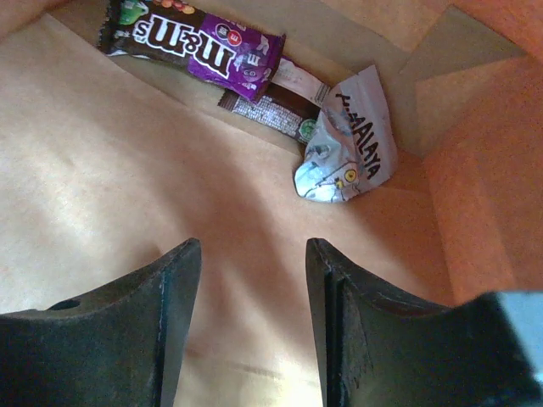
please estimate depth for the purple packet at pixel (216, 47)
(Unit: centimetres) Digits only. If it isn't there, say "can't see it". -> 24.8
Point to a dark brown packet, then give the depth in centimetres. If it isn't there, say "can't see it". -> (270, 110), 25.8 centimeters
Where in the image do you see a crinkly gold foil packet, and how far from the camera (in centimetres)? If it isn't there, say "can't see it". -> can't see it
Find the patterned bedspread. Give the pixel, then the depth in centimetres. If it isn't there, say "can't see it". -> can't see it
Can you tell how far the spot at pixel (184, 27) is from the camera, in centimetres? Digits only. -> 24.5
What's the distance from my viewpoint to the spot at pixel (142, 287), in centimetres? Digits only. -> 8.6
